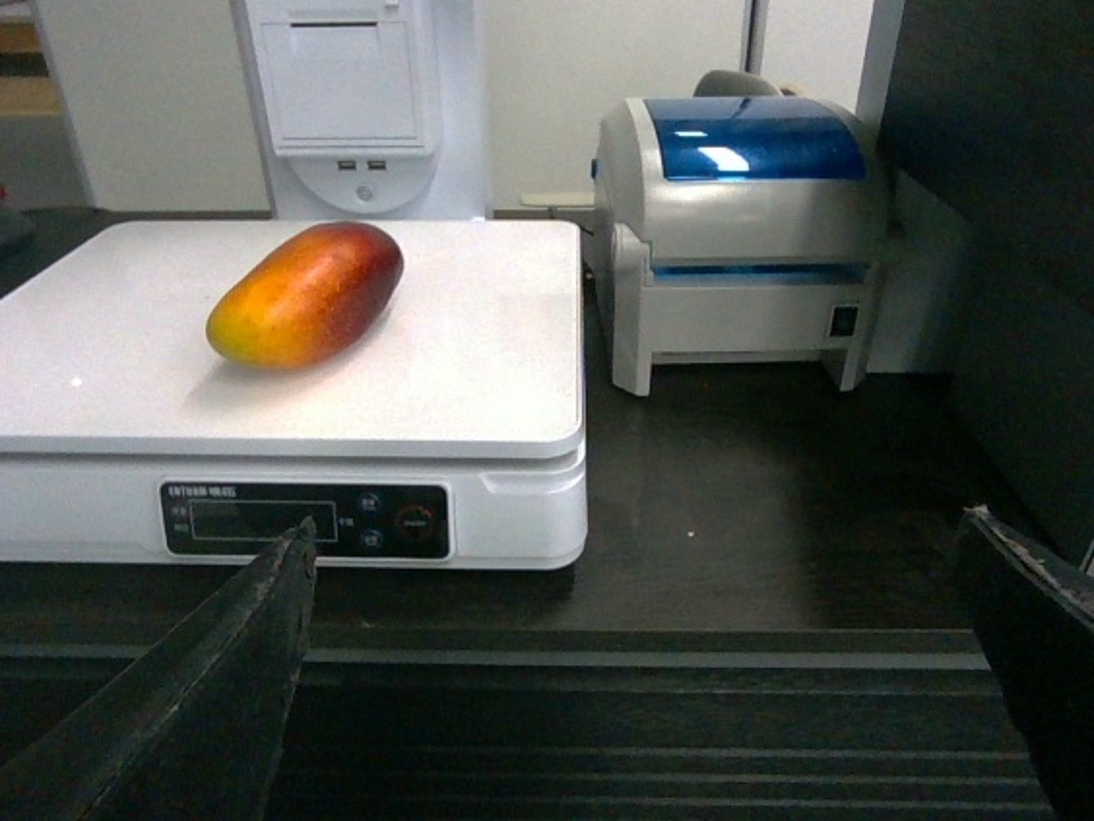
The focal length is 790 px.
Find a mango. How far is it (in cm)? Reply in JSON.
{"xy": [309, 301], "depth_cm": 37.2}
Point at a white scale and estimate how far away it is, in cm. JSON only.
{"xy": [132, 460], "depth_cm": 35.5}
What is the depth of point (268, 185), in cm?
66.5
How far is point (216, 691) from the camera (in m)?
0.077
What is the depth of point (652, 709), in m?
0.394
